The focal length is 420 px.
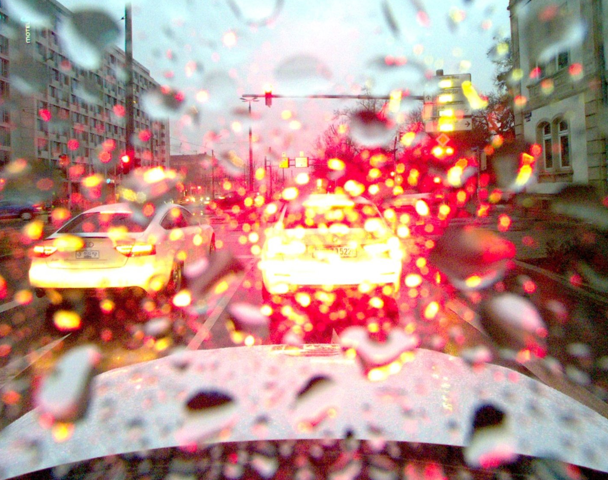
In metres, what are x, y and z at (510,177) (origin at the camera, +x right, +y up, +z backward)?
(7.71, 2.34, -15.53)

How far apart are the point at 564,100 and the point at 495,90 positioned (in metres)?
2.34

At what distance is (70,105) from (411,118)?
67987 mm

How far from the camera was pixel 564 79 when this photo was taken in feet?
47.6

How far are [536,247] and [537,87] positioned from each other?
10.0 m

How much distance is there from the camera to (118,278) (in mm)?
5213

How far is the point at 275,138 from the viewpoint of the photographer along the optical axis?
6752 cm

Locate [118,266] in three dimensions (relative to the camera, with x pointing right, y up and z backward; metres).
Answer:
(-2.34, -0.32, -5.26)

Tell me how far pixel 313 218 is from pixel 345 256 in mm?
584

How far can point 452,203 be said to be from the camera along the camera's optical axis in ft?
119

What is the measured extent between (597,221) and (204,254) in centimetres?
1261

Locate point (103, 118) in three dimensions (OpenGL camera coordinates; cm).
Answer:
(-3856, 2299, -7666)

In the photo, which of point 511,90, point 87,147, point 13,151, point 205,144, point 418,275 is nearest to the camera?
point 418,275

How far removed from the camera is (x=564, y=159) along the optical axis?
15.5m

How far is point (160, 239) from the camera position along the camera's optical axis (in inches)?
223

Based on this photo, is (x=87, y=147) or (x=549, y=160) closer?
(x=549, y=160)

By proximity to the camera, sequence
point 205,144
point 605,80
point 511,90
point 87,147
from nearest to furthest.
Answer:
point 605,80
point 511,90
point 205,144
point 87,147

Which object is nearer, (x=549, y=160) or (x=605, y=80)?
(x=605, y=80)

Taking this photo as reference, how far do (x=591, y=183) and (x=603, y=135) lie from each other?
159cm

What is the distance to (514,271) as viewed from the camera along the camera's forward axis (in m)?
7.87

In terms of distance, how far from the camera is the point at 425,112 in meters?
15.9

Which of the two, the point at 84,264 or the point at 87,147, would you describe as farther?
the point at 87,147

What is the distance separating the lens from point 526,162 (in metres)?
17.7
